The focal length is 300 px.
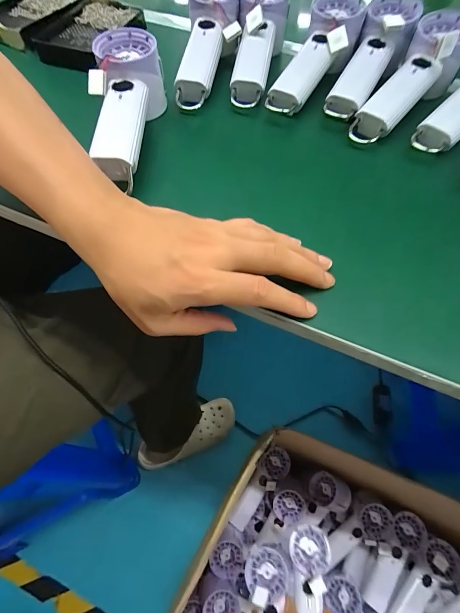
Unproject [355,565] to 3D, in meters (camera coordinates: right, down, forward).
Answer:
(0.256, 0.531, 0.587)

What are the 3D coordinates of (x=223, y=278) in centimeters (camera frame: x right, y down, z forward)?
(-0.4, -1.8, 19.7)

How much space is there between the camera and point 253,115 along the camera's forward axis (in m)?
0.357

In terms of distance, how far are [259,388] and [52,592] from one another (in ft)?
2.354

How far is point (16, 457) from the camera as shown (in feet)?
1.175

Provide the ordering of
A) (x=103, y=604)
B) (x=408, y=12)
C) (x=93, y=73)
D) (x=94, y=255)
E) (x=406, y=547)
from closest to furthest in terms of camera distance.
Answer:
(x=94, y=255) → (x=93, y=73) → (x=408, y=12) → (x=406, y=547) → (x=103, y=604)

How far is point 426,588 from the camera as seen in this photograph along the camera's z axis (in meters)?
0.539

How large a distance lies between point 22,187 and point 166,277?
0.130 m

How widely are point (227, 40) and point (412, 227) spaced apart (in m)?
0.332

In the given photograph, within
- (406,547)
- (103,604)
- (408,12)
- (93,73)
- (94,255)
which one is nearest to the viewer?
(94,255)

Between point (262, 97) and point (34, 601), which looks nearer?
point (262, 97)

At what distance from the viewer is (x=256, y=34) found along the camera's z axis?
0.376 m

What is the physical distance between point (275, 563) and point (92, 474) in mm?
438

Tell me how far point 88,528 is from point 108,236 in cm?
88.9

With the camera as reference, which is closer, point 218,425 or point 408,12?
point 408,12

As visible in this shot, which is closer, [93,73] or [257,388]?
[93,73]

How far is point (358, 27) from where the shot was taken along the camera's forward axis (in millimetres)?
356

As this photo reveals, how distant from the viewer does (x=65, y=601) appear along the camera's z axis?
2.319ft

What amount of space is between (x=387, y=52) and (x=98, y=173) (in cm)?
36.0

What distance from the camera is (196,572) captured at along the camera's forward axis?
0.387 m

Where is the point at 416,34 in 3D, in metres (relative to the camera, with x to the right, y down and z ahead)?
(0.208, -0.301, 0.335)

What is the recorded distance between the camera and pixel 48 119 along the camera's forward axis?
233mm

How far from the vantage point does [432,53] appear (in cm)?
32.2
